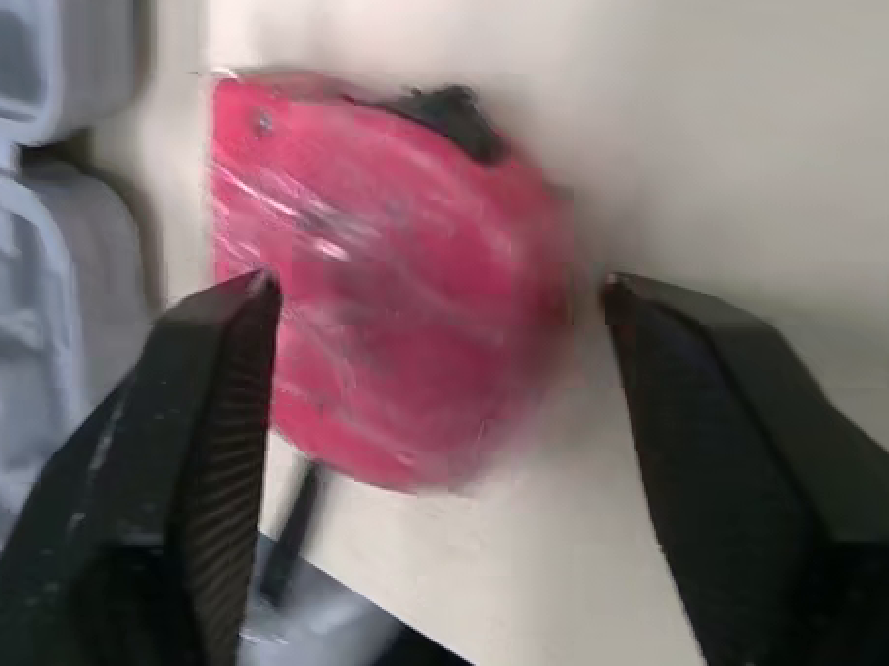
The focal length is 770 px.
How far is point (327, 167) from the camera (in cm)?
10.7
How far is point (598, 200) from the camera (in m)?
0.100
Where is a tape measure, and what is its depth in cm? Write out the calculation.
Location: (386, 279)
Edges: (392, 96), (392, 488)
Size in pixels = 488 - 96 = 392 px
Physical size ~ 5.7 cm
Distance = focal length * physical size / size in pixels = 770 * 5.7 / 392 = 11.2 cm
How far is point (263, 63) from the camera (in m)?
0.130
